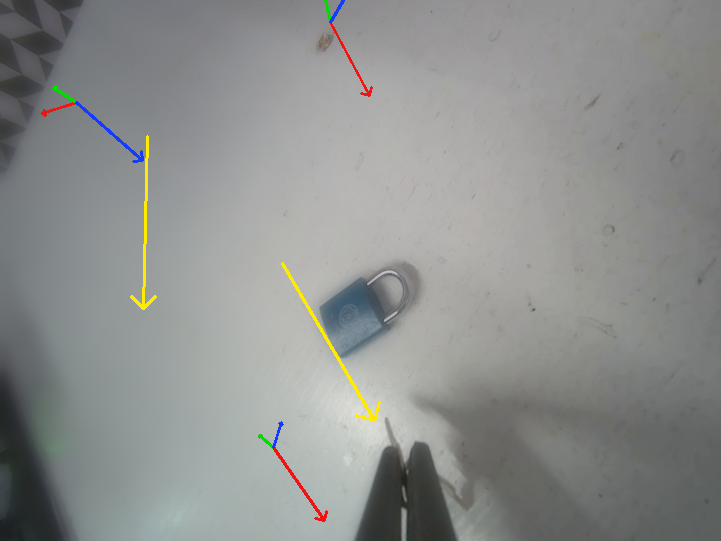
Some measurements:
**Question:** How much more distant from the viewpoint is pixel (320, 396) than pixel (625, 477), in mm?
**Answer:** 59

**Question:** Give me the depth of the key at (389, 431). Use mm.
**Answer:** 122

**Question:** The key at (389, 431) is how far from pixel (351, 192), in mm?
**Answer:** 102

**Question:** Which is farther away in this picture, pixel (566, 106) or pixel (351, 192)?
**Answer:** pixel (351, 192)

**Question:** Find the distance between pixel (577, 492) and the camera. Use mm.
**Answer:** 88

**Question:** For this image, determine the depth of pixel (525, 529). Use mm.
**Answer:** 93

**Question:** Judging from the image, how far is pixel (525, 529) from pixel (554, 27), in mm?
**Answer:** 176

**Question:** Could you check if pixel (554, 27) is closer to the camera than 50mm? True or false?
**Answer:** False

